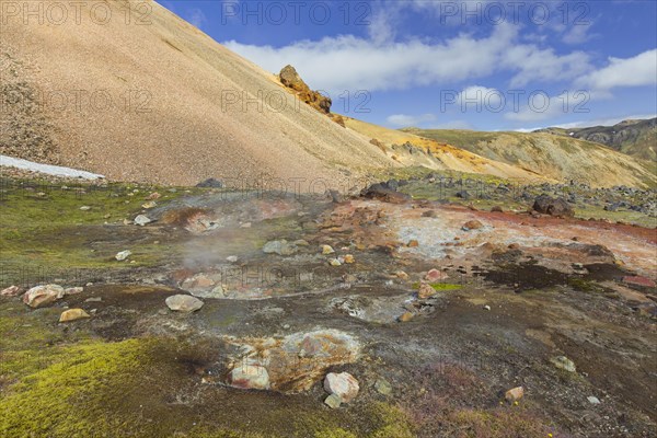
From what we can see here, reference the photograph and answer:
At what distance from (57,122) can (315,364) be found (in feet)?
86.5

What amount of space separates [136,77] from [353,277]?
30.0 metres

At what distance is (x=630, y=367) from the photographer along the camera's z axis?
6.05 m

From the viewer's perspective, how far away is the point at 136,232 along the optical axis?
12766 mm

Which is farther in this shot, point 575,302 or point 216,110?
point 216,110

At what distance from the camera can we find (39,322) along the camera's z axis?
5.95 m

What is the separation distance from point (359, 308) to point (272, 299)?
1796 millimetres

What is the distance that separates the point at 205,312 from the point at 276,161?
25.3 meters

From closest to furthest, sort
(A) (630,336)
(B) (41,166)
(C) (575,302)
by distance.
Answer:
(A) (630,336) → (C) (575,302) → (B) (41,166)

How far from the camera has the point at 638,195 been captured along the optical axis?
1326 inches

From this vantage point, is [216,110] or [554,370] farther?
[216,110]

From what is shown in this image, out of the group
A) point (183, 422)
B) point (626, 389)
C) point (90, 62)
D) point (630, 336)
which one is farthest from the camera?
point (90, 62)

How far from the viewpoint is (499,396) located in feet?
16.4

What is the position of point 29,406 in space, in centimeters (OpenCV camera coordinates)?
(-313, 196, 395)

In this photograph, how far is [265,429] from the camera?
396 cm

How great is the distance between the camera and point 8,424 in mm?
3674

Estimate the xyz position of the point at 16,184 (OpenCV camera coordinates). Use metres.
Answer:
(-13.88, -1.54, 16.84)

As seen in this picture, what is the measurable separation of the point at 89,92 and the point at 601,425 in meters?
32.2

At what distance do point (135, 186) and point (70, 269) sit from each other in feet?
38.1

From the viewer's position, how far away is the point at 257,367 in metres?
5.04

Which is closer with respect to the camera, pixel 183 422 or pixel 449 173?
pixel 183 422

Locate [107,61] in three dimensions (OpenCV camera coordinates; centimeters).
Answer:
(-1803, -1284, 3089)

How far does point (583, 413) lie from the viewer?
4863mm
